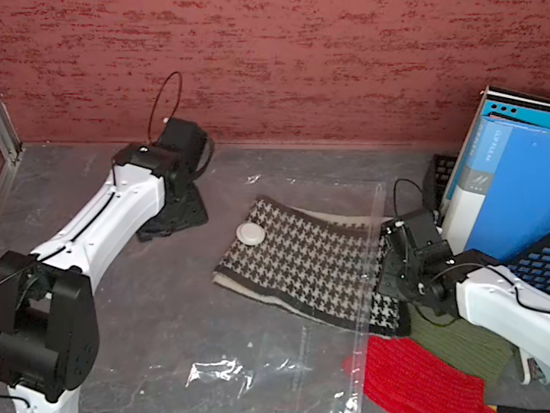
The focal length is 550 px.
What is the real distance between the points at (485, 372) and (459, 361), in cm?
4.2
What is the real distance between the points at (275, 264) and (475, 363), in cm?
37.5
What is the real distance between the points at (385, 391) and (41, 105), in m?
0.89
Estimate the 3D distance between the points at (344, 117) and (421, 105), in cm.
16.2
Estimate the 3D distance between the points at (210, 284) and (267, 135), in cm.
40.2
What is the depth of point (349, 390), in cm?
86.0
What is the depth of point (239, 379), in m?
0.89
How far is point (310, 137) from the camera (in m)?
1.24
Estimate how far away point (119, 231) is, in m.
0.60
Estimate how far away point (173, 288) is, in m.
0.98
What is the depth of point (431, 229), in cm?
72.8
